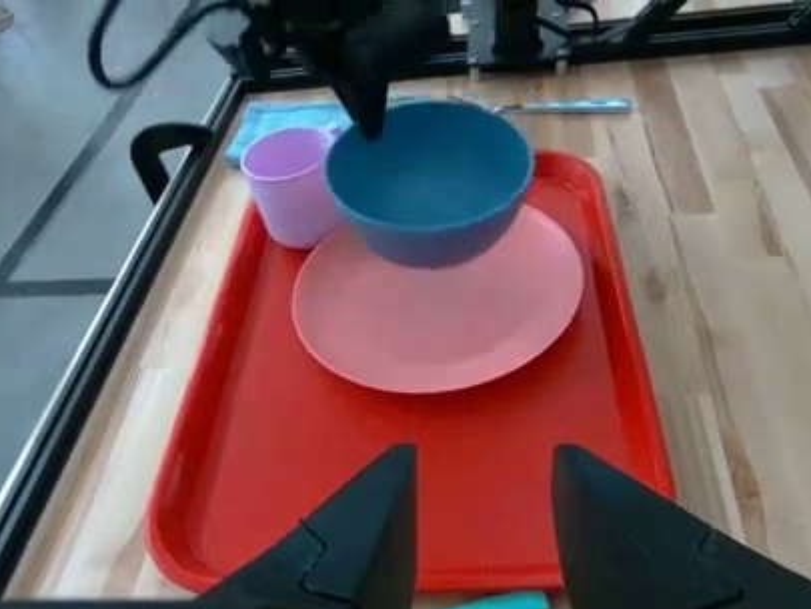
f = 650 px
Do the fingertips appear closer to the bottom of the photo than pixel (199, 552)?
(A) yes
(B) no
B
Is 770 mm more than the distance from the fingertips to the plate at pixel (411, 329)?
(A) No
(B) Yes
B
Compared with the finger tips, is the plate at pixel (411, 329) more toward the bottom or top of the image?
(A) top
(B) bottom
A
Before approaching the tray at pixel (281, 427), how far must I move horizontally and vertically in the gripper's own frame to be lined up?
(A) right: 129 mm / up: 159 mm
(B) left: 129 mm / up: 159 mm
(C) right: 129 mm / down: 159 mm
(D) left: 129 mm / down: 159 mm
D
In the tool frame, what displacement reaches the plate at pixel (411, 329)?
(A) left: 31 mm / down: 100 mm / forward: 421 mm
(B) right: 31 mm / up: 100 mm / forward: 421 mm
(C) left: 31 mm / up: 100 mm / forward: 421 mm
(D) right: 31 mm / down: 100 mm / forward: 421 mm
A
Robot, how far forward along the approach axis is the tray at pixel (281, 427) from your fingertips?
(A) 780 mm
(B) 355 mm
B
